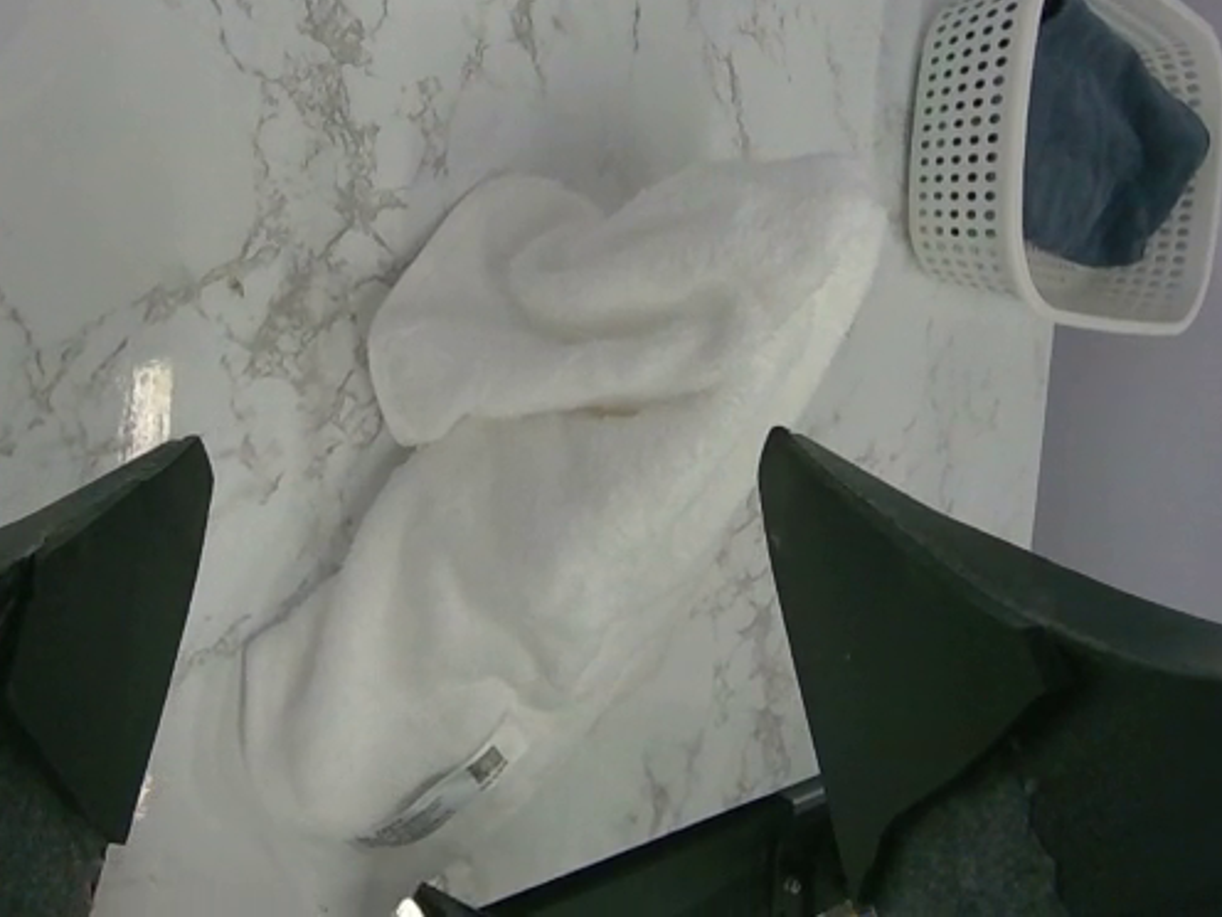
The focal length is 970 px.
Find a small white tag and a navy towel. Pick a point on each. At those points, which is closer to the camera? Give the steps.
Small white tag: at (479, 775), depth ≈ 40.4 cm
Navy towel: at (1119, 146), depth ≈ 73.1 cm
Depths: 40.4 < 73.1
Answer: small white tag
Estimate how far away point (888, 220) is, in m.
0.64
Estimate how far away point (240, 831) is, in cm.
39.3
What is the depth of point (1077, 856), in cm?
6.9
